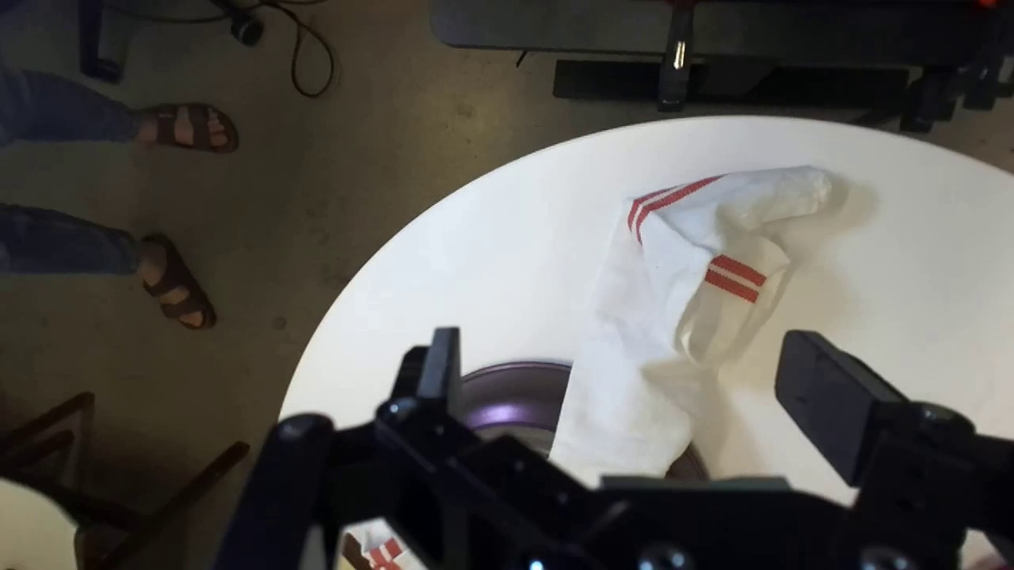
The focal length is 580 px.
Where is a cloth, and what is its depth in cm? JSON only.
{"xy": [691, 274], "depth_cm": 42.5}
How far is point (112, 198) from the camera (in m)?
1.662
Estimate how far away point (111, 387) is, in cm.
175.7
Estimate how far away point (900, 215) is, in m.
0.455
